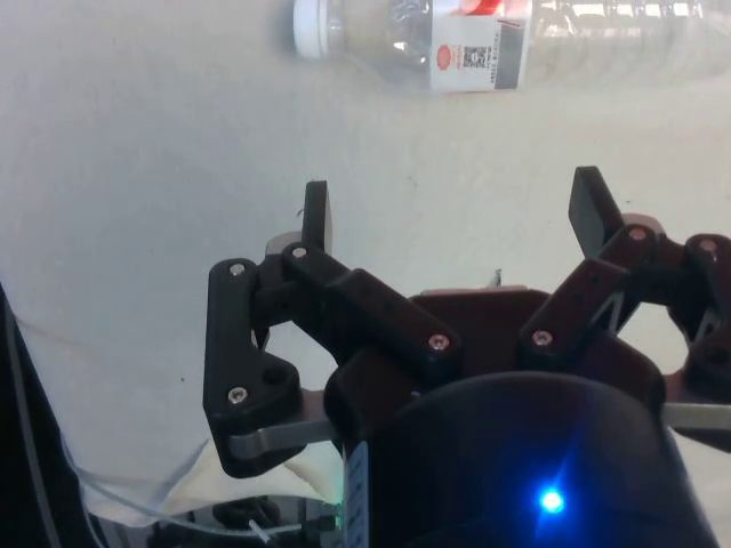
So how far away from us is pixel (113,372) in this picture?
Approx. 59.5 centimetres.

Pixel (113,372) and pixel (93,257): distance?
Approx. 12.8 centimetres.

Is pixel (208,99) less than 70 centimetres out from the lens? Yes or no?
Yes.

